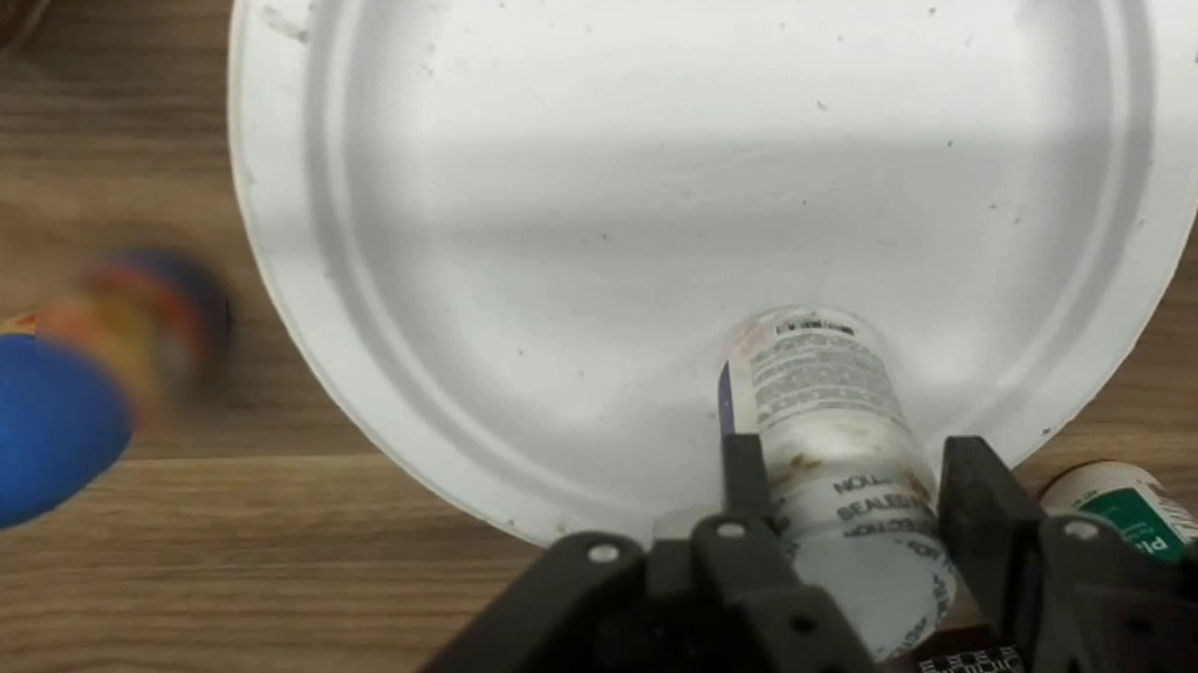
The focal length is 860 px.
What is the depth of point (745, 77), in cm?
20.1
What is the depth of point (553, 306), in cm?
22.1
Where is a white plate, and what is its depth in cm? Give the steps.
Pixel: (595, 148)
Edges: (253, 244), (1183, 244)
Size in pixels = 1183 - 253 = 930 px
Actual size ~ 21.6 cm
Depth = focal length * actual size / size in pixels = 860 * 21.6 / 930 = 20.0 cm
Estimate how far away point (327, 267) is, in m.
0.19
